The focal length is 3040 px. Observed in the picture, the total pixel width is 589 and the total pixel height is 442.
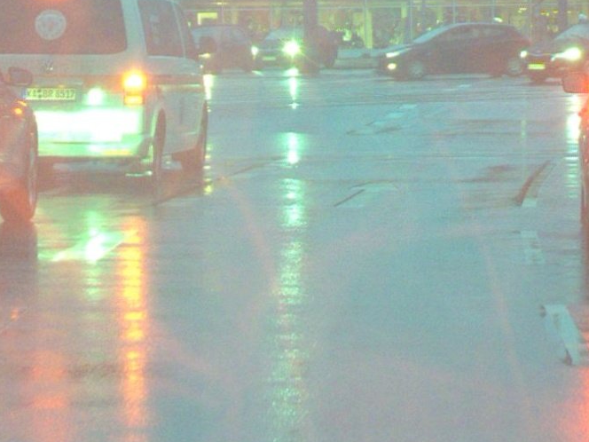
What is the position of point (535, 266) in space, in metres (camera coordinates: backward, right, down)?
(-19.38, 1.54, 0.29)

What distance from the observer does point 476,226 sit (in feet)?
64.2

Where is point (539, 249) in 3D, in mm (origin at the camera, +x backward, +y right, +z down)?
(-19444, 1570, 182)

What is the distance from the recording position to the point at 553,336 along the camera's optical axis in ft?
63.9

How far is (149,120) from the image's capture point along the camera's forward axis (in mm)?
28579

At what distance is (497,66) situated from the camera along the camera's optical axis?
1938cm

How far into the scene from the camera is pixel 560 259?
19.5 metres

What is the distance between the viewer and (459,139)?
19.5 m

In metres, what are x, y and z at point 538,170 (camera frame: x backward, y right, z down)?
(-19.43, 1.57, -0.32)

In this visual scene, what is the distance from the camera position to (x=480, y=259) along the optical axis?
64.1ft

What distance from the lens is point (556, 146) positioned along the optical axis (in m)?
19.4

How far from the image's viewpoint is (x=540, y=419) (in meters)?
19.2
